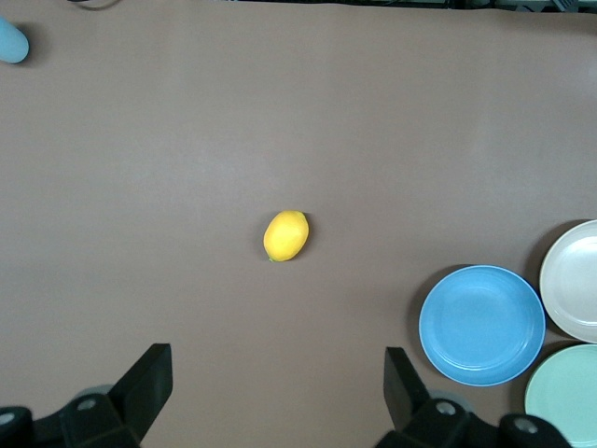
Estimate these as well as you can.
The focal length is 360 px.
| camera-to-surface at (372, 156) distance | 23.3 inches |
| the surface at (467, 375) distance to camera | 22.5 inches |
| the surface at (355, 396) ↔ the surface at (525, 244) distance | 14.7 inches |
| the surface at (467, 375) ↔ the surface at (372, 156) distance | 15.1 inches |
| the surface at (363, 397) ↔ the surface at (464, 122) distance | 18.9 inches |
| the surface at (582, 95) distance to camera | 22.4 inches |
